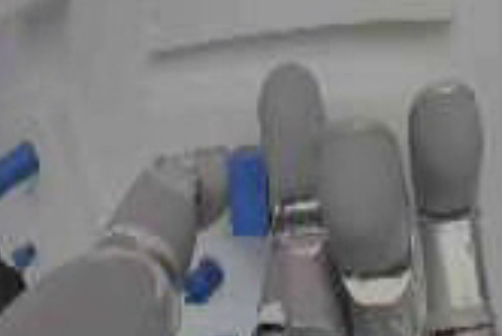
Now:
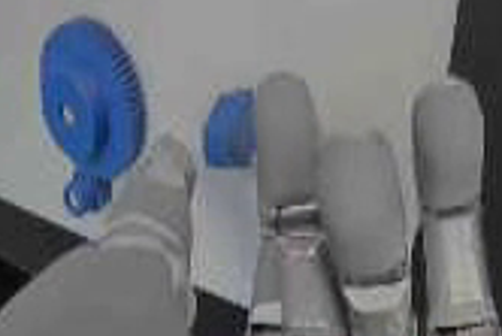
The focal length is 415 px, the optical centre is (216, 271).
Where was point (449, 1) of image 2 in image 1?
out of view
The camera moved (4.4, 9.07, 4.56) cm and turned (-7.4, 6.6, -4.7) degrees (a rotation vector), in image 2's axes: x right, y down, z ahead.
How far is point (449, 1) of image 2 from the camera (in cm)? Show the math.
Same point in image 1: out of view, so can't triangulate
Depth ~ 9.9 cm
